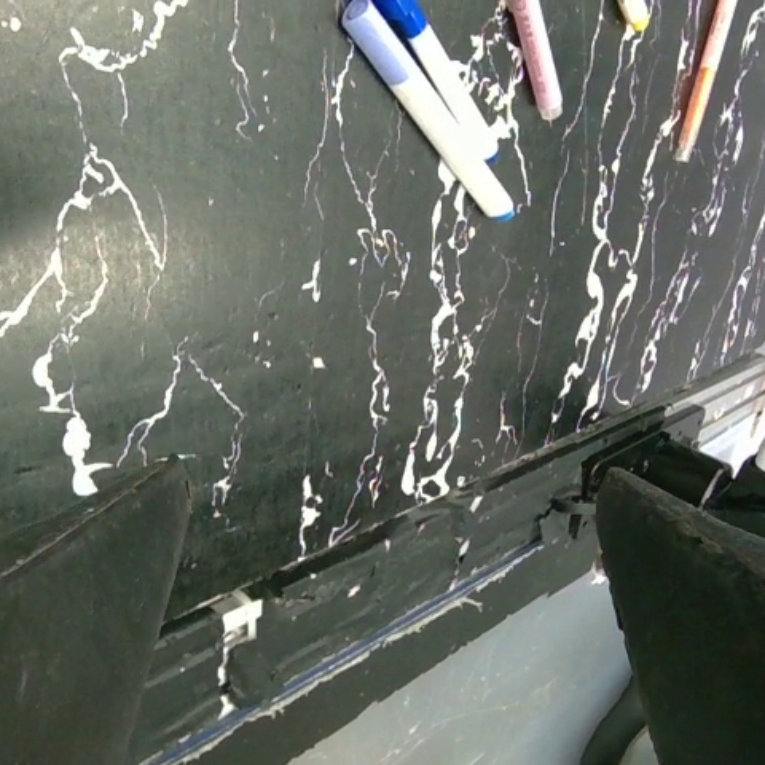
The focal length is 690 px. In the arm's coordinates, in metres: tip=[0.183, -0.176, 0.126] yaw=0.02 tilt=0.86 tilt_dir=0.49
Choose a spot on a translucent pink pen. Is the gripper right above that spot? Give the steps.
Translucent pink pen: pixel (537, 56)
Going straight down, the gripper lands at: (138, 324)
Offset right in the image ≈ 0.190 m
Offset up in the image ≈ 0.067 m
Image right, in the arm's axes = (cos(yaw), sin(yaw)) = (cos(0.02), sin(0.02)) = (1.000, 0.020)
Image up, in the arm's axes = (-sin(yaw), cos(yaw)) = (-0.020, 1.000)
Move = offset right × image right + offset up × image up = 0.190 × (1.000, 0.020) + 0.067 × (-0.020, 1.000) = (0.189, 0.071) m
New position = tip + move = (0.183, -0.176) + (0.189, 0.071) = (0.372, -0.105) m
Distance to move = √(0.189² + 0.071²) = 0.202 m
Lined up (within 0.02 m)? 0.202 ≥ 0.02, so no
